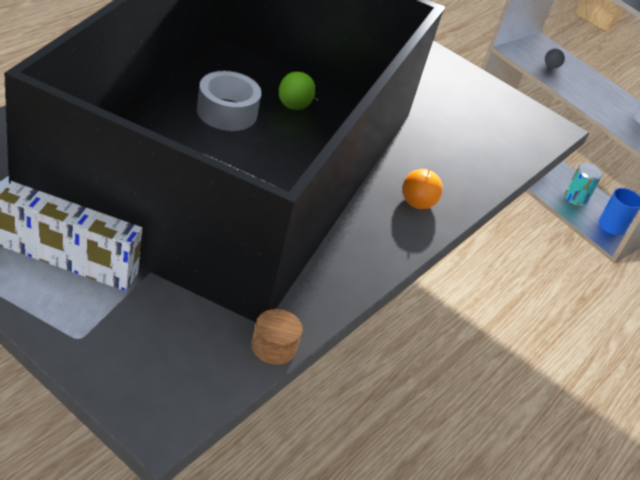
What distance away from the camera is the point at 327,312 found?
4.011ft

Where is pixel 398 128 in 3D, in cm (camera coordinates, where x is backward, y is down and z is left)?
(-156.2, -19.5, -13.7)

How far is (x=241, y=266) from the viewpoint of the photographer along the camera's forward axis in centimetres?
113.1

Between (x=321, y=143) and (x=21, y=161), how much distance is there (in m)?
0.51

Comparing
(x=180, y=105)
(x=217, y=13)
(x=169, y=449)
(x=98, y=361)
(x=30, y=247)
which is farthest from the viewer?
(x=217, y=13)

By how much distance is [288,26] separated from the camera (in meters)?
1.59

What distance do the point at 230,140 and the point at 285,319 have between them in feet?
1.37

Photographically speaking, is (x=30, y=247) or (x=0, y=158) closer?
(x=30, y=247)

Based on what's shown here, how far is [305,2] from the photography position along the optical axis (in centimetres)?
155.2

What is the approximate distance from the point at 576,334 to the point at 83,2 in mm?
1880

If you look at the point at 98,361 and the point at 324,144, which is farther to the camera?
the point at 324,144

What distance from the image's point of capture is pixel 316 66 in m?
1.62

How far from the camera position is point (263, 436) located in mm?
1858

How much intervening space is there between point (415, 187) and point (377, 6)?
335 mm

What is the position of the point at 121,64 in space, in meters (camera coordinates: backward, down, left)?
(-1.353, -0.266, 0.301)

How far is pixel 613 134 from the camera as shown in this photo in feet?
7.79

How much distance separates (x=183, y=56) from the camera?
155.7 cm
